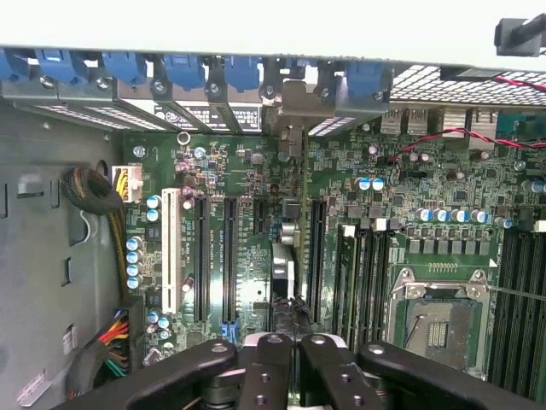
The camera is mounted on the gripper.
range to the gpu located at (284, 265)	172 mm.
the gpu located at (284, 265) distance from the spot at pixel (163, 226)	95 mm.
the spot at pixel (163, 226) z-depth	223 mm.
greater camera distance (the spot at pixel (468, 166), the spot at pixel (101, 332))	The spot at pixel (468, 166).
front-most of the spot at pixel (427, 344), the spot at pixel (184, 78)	The spot at pixel (184, 78).
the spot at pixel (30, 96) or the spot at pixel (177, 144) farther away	The spot at pixel (177, 144).
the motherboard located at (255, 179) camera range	235 mm.
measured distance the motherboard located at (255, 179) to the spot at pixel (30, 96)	139 mm.
